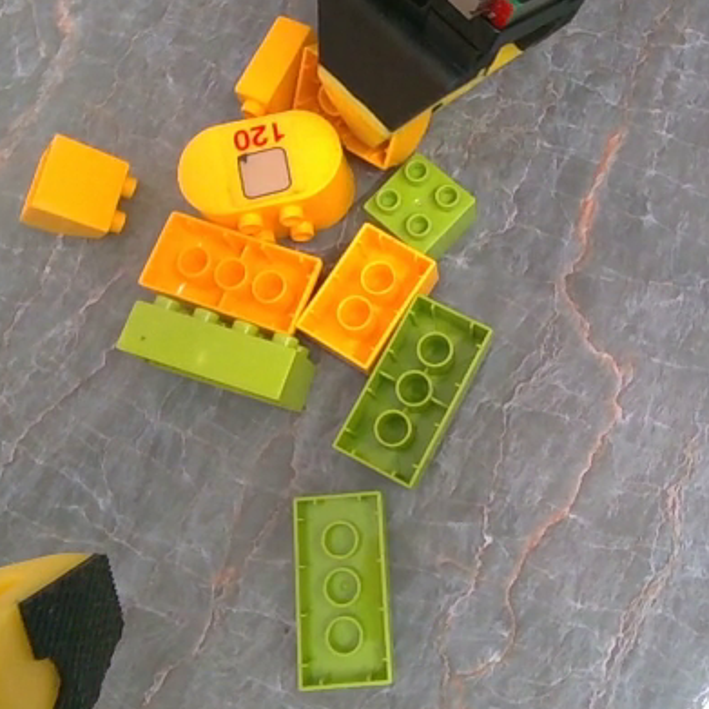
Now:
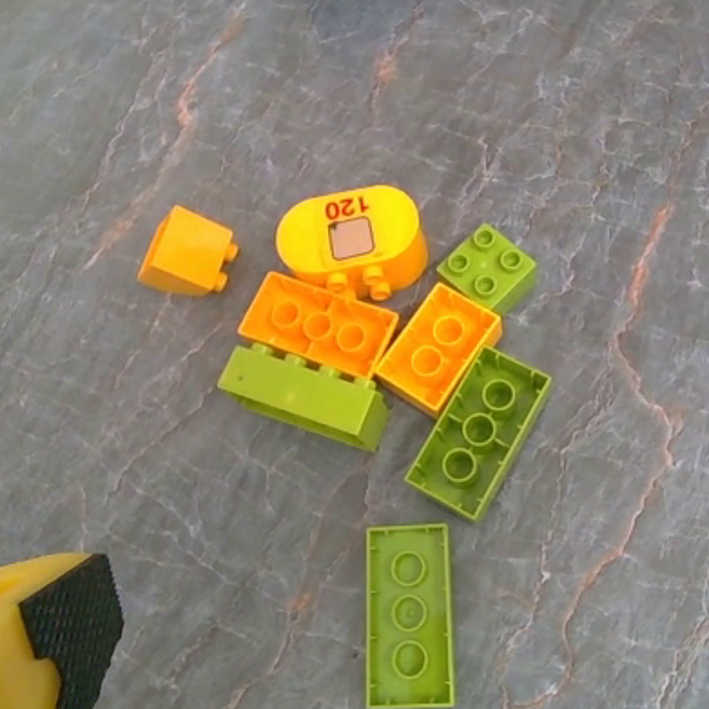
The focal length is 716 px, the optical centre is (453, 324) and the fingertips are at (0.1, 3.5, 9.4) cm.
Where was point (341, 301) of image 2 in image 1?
[257, 245]
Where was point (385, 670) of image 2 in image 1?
[318, 647]
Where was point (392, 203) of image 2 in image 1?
[311, 132]
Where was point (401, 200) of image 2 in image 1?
[321, 128]
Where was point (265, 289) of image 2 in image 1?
[168, 232]
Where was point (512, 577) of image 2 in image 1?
[452, 542]
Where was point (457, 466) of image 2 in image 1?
[391, 428]
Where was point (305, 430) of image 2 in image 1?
[223, 389]
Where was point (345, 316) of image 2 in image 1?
[262, 261]
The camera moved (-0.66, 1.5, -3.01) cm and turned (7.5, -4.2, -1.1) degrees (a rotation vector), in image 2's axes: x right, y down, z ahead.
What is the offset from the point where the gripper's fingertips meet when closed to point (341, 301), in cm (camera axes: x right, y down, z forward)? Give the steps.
Same point in image 1: (257, 245)
Lens distortion: small
Corrected for the turn = (257, 245) rotated by (-7.5, 4.2, 1.1) degrees = (314, 336)
Shift in y = 336 - 301 = 35 px
Pixels from centre = 336 - 324 = 12 px
Depth = (focal length · move down - pixels from centre · move ahead) / shift = (716 · 1.5 - 12 · (-3.01)) / 35 = (1074 - (-36.12)) / 35 = 1110.12 / 35 = 31.7 cm
Right of the camera = (x - centre x) · depth / focal length = (341 - 453) · 31.7 / 716 = -5.0 cm
Down from the camera = (y - centre y) · depth / focal length = (301 - 324) · 31.7 / 716 = -1.0 cm
Offset = (right, down, depth) - fingertips = (-5.0, -1.0, 31.7) - (0.1, 3.5, 9.4) = (-5.1, -4.5, 22.3) cm
Between the fingers? no
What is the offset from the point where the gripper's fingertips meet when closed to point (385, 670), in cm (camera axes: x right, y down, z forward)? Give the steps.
Same point in image 1: (318, 647)
Lens distortion: small
Corrected for the turn = (318, 647) rotated by (-7.5, 4.2, 1.1) degrees = (357, 760)
Shift in y = 760 - 670 = 90 px
Pixels from centre = 760 - 324 = 436 px
Depth = (focal length · move down - pixels from centre · move ahead) / shift = (716 · 1.5 - 436 · (-3.01)) / 90 = (1074 - (-1312.36)) / 90 = 2386.36 / 90 = 26.5 cm
Right of the camera = (x - centre x) · depth / focal length = (385 - 453) · 26.5 / 716 = -2.5 cm
Down from the camera = (y - centre y) · depth / focal length = (670 - 324) · 26.5 / 716 = 12.8 cm
Offset = (right, down, depth) - fingertips = (-2.5, 12.8, 26.5) - (0.1, 3.5, 9.4) = (-2.6, 9.3, 17.1) cm
Between the fingers? no
